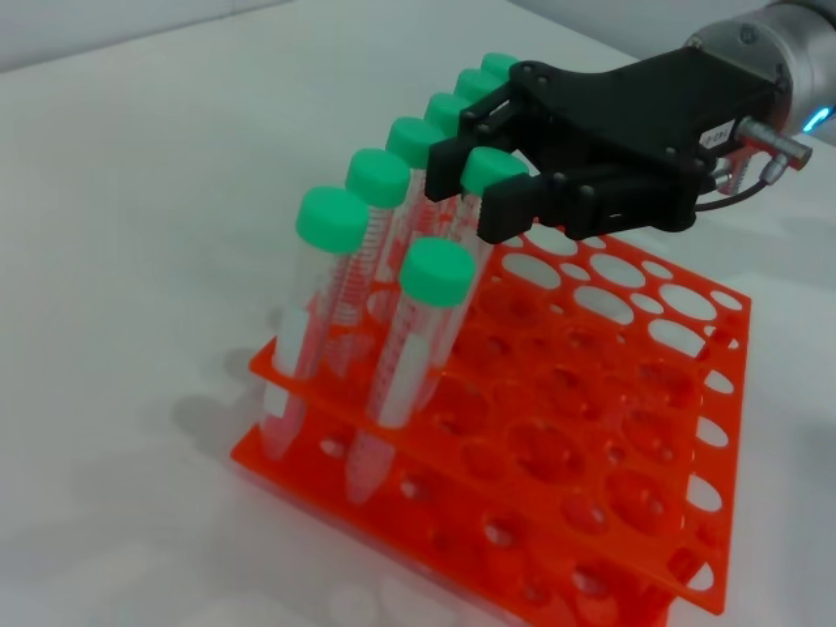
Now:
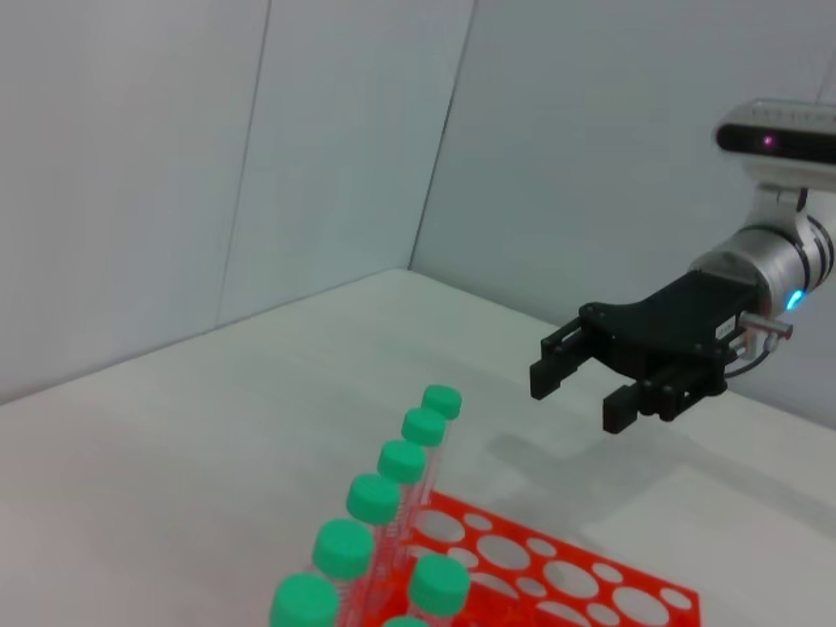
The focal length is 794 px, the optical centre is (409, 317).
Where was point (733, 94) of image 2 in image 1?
out of view
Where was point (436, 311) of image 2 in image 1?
[478, 25]
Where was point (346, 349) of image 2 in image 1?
[380, 57]
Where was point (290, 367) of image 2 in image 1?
[320, 70]
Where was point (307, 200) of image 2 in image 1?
out of view
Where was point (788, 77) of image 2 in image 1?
out of view
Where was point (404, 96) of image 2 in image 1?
out of view
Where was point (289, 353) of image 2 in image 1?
[318, 55]
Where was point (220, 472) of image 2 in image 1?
[250, 168]
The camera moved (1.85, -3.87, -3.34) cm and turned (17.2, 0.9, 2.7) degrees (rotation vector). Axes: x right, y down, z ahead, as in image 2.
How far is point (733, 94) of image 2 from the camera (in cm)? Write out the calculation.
Same point in image 1: out of view, so can't triangulate
Depth by eye ≈ 83.8 cm
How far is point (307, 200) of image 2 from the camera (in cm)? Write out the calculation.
Same point in image 1: out of view, so can't triangulate
Depth by eye ≈ 75.3 cm
